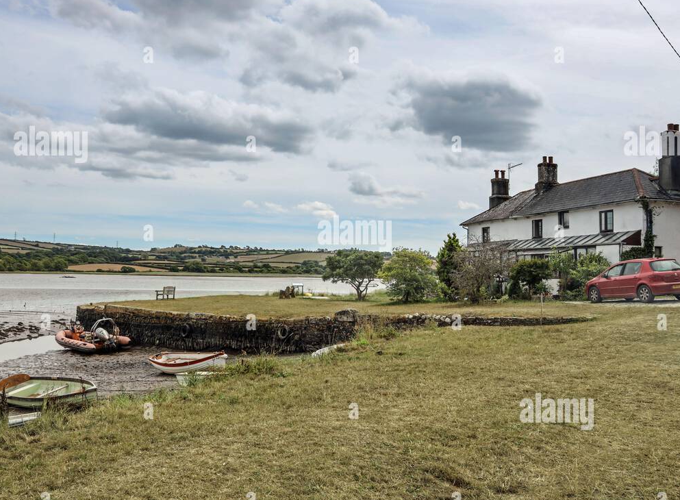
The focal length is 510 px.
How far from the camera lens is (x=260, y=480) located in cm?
579

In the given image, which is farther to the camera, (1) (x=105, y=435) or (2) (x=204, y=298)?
(2) (x=204, y=298)

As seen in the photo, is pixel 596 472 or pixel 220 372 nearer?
pixel 596 472

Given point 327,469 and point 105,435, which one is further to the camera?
point 105,435

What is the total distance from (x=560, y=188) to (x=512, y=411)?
3486cm

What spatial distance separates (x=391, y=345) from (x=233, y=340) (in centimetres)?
1743

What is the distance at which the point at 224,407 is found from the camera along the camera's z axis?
959cm

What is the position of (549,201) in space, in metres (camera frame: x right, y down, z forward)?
(15.72, -3.64, 38.19)

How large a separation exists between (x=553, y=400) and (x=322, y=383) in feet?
15.7

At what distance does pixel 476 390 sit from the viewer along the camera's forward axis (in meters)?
9.62

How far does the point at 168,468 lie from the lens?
6374 millimetres

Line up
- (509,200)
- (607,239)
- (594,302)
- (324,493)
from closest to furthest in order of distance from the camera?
(324,493) < (594,302) < (607,239) < (509,200)

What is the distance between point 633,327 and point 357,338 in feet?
28.7

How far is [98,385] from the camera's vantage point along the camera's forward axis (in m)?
19.4

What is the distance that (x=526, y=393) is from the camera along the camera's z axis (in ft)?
30.2

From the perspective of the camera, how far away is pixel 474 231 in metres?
45.0

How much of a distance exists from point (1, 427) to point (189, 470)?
4.55 m

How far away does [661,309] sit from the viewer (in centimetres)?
1710

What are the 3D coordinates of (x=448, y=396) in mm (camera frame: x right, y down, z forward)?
(2001, 2685, 9288)

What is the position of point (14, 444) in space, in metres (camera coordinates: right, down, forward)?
(-4.85, 2.91, 7.72)

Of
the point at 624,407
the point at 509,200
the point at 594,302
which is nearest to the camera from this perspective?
the point at 624,407

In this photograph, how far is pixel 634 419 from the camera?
7383 mm

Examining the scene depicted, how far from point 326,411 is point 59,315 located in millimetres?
47482
